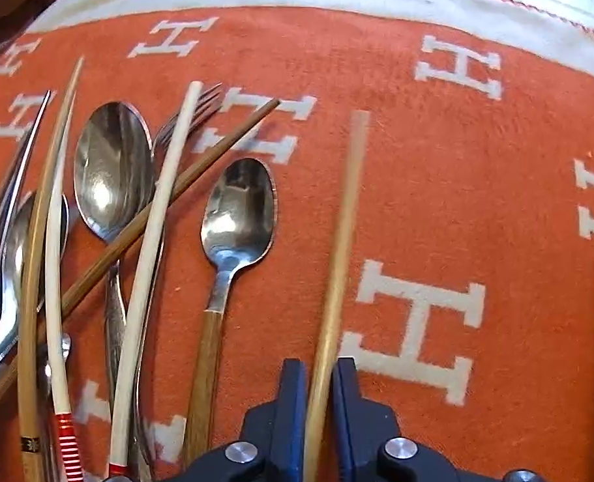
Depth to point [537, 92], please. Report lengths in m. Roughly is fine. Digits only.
0.20
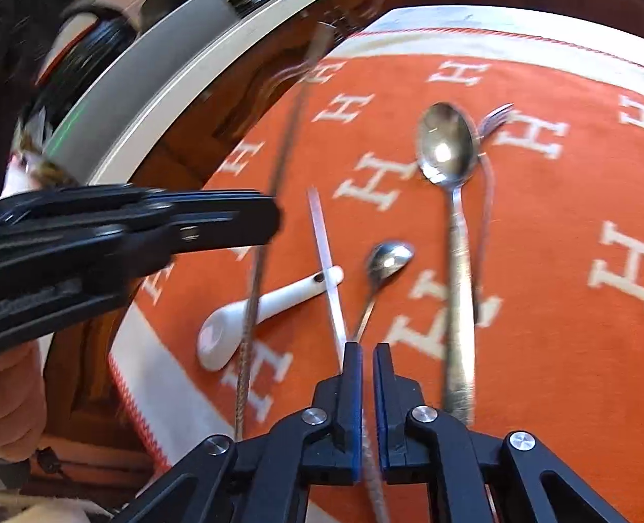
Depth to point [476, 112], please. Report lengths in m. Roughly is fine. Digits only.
0.24
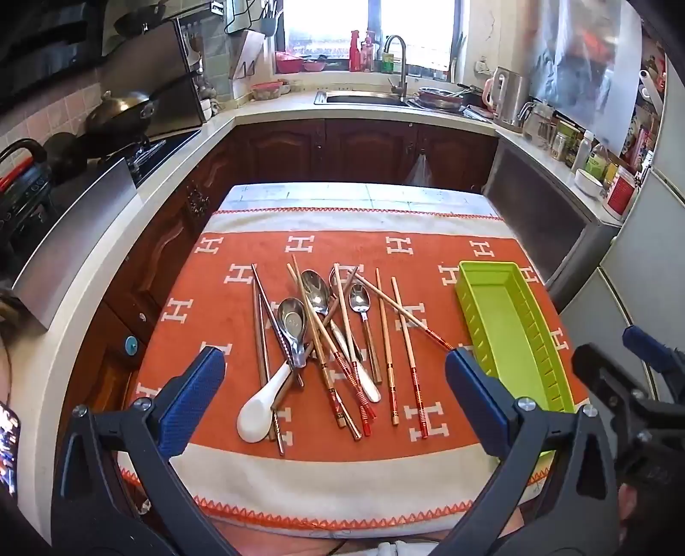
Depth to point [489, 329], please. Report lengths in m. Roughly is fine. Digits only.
0.36
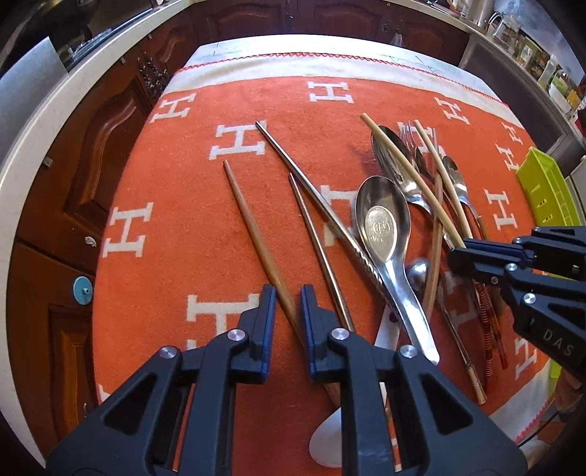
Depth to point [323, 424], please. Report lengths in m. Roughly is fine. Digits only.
0.10
